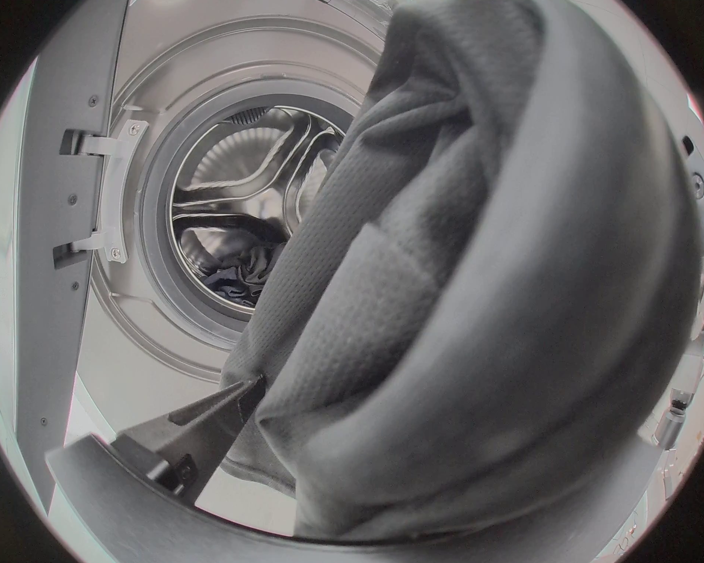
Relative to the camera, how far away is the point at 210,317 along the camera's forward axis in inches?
7.63

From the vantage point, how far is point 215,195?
0.340 m

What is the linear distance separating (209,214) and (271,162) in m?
0.180

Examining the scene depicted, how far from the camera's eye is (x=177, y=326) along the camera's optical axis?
168 mm

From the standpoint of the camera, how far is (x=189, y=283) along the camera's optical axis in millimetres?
193

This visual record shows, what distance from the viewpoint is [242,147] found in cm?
33.0

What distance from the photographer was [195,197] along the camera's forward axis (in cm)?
32.3

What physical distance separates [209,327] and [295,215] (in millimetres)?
344

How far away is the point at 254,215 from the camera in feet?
1.315

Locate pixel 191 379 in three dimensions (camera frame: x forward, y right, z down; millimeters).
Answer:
(195, -218, 133)

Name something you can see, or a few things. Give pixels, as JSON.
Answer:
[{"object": "cloth", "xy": [454, 295]}]

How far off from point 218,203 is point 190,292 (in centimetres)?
26.8

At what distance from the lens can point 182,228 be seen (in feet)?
1.095

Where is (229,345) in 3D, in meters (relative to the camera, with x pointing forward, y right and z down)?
(0.213, -0.156, 0.082)
